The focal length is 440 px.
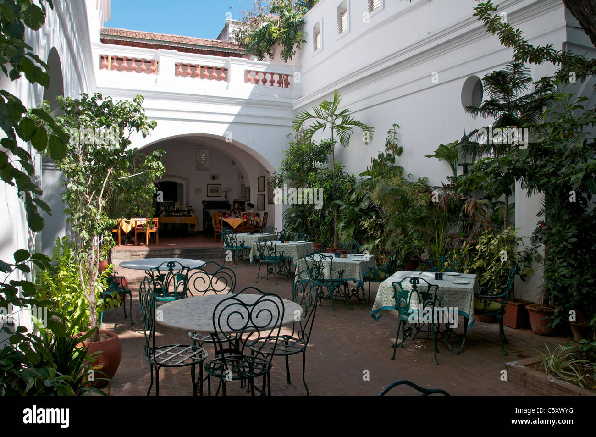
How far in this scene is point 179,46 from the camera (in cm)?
1577

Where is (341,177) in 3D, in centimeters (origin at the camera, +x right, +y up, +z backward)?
(107, 102, -1084)

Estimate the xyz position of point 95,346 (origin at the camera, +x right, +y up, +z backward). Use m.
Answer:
(-1.78, -1.13, -3.86)

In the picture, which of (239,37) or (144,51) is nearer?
(144,51)

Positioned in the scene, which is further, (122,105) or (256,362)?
(122,105)

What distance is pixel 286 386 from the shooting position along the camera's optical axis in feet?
13.4

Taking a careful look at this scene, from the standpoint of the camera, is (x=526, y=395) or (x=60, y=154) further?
(x=526, y=395)

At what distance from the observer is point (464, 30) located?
301 inches

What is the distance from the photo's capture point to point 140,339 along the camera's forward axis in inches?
217

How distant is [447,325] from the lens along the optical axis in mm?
5254

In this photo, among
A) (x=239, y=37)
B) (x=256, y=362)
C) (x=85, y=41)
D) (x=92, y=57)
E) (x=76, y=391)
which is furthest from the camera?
(x=239, y=37)

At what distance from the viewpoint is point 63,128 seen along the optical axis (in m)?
4.12

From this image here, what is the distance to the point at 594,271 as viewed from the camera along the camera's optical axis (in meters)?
4.79

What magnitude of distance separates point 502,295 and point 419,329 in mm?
1116

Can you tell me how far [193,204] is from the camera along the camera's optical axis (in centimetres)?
2038

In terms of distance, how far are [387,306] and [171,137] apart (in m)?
9.31

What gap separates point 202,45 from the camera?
16.2 m

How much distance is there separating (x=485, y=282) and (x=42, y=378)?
573 centimetres

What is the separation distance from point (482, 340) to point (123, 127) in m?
5.00

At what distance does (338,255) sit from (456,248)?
1.91 meters

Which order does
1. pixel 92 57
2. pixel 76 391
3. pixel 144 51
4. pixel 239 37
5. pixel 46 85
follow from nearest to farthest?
pixel 46 85 → pixel 76 391 → pixel 92 57 → pixel 144 51 → pixel 239 37

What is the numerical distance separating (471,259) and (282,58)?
33.2ft
